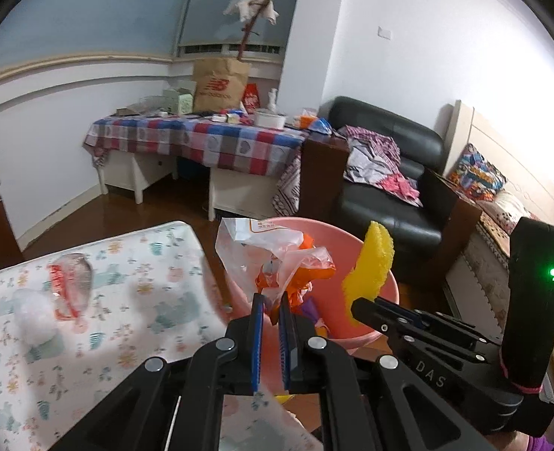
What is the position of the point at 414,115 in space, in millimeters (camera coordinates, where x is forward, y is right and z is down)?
(1264, 950, -777)

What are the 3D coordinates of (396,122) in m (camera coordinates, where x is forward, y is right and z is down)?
(1.192, 0.737, -0.646)

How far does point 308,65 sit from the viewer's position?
1.21 metres

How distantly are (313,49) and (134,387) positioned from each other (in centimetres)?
163.2

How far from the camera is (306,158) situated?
0.89 metres

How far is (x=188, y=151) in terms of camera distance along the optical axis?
1.01m

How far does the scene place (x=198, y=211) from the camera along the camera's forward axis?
1.31m

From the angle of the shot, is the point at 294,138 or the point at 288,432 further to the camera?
the point at 294,138

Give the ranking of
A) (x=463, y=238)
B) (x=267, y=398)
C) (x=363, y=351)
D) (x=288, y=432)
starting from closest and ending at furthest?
(x=288, y=432), (x=267, y=398), (x=363, y=351), (x=463, y=238)

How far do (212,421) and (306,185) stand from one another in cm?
93.1

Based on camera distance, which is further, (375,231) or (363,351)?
(363,351)

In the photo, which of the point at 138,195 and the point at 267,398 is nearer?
the point at 267,398

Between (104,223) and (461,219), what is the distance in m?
1.85

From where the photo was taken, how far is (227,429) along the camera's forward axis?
0.433 feet

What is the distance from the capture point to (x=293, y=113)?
4.247 ft

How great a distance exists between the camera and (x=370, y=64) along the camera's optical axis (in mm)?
1184

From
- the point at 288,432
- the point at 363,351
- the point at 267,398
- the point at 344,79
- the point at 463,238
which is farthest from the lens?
the point at 344,79

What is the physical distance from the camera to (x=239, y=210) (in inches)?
47.12

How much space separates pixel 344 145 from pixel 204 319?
3.056ft

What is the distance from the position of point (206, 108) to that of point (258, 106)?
1.533ft

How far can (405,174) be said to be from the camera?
1194mm

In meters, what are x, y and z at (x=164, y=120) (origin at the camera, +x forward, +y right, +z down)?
(0.987, -0.564, -0.546)

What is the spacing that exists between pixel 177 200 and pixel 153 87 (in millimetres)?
1039
